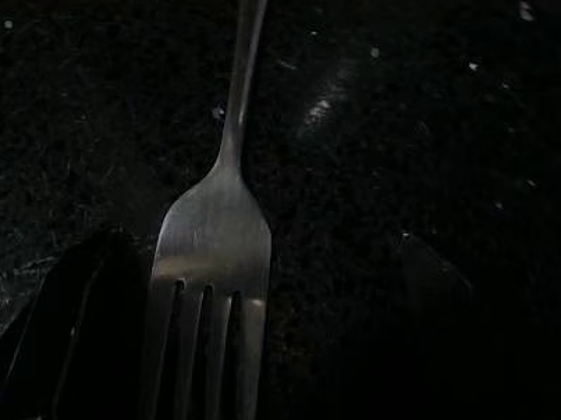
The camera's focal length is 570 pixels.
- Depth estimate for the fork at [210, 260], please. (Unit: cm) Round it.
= 10
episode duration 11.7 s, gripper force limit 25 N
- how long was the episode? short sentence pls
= The episode lasted 11.7 s.
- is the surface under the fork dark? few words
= Yes, it's very dark.
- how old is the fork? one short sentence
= I can't tell the fork's age from a photo.
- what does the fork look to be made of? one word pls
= Metal
